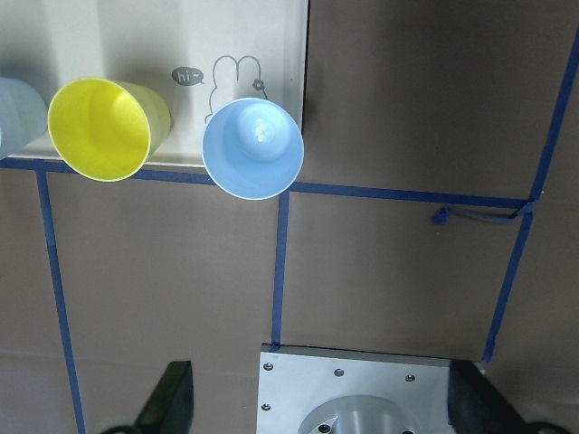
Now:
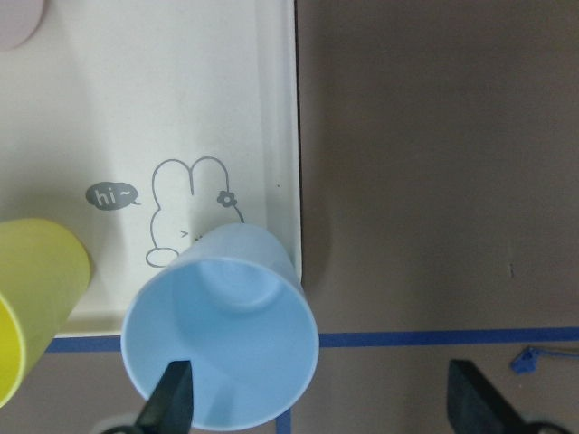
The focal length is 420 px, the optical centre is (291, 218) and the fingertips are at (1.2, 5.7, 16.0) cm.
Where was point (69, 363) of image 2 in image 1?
[150, 187]
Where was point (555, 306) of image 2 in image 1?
[463, 179]
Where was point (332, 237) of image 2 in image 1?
[323, 117]
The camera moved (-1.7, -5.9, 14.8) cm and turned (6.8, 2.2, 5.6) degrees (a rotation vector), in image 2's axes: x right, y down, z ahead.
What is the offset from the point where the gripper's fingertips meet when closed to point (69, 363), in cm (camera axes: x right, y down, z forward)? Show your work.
Match in image 1: (150, 187)
Lens distortion: small
Corrected for the turn = (150, 187) rotated by (-6.8, -2.2, -5.6) degrees = (132, 252)
Shift in y = 252 − 363 = -111 px
Pixels from centre = 252 − 218 = 34 px
Depth = (focal length × move down − pixels from centre × move ahead) ÷ shift = (420 × (-5.9) − 34 × 14.8) ÷ (-111) = (-2478 − 503.2) ÷ (-111) = -2981.2 ÷ (-111) = 26.9 cm
Right of the camera = (x − centre x) × depth ÷ focal length = (69 − 291) × 26.9 ÷ 420 = -14.2 cm
Down from the camera = (y − centre y) × depth ÷ focal length = (363 − 218) × 26.9 ÷ 420 = 9.3 cm
Offset = (right, down, depth) − fingertips = (-14.2, 9.3, 26.9) − (1.2, 5.7, 16.0) = (-15.4, 3.6, 10.9) cm
Between the fingers? no
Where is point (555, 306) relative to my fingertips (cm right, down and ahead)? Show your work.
Match in image 1: (463, 179)
Lens distortion: small
Corrected for the turn = (463, 179) rotated by (-6.8, -2.2, -5.6) degrees = (441, 214)
Shift in x = 441 − 555 = -114 px
Pixels from centre = 441 − 291 = 150 px
Depth = (focal length × move right − pixels from centre × move ahead) ÷ shift = (420 × (-1.7) − 150 × 14.8) ÷ (-114) = (-714 − 2220) ÷ (-114) = -2934 ÷ (-114) = 25.7 cm
Right of the camera = (x − centre x) × depth ÷ focal length = (555 − 291) × 25.7 ÷ 420 = 16.2 cm
Down from the camera = (y − centre y) × depth ÷ focal length = (306 − 218) × 25.7 ÷ 420 = 5.4 cm
Offset = (right, down, depth) − fingertips = (16.2, 5.4, 25.7) − (1.2, 5.7, 16.0) = (15.0, -0.3, 9.7) cm
Between the fingers? no
